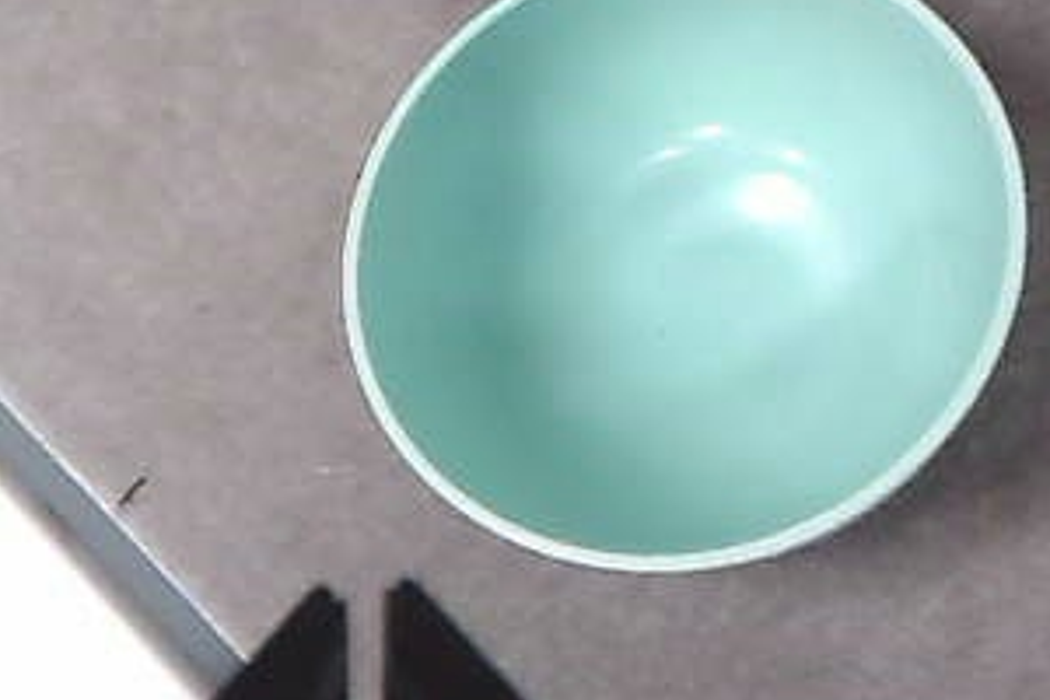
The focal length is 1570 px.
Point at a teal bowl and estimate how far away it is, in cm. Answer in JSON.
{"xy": [684, 243], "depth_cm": 33.5}
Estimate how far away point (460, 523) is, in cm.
33.3
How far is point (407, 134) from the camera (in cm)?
33.0
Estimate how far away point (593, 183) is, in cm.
34.2
